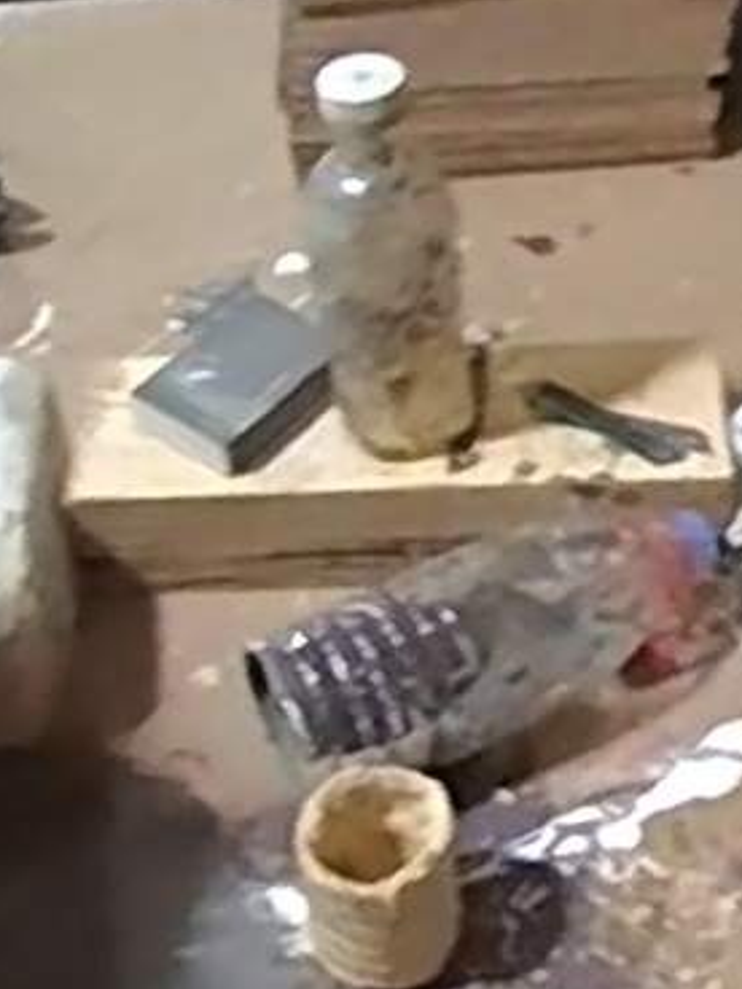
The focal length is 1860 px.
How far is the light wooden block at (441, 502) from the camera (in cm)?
97.4
